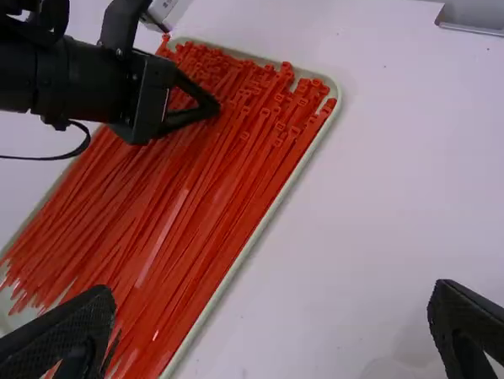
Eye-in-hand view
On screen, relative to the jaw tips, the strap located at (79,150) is higher.
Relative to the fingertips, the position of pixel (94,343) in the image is lower.
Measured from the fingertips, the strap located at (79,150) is 15 in away.
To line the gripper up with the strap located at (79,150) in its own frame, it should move 9 in to the left and 3 in down.
